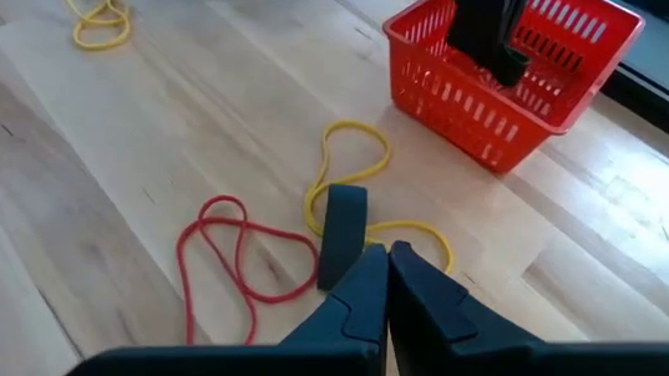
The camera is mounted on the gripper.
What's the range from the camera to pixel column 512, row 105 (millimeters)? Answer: Maybe 197 millimeters.
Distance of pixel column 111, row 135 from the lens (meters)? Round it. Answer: The depth is 0.23 meters.
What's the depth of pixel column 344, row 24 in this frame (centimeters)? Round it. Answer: Close to 32 centimeters.
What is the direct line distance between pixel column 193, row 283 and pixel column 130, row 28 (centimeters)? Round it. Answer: That's roughly 20 centimeters.
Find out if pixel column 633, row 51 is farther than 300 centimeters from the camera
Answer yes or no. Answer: no
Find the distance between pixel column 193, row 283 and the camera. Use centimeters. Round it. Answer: Looks like 19 centimeters.
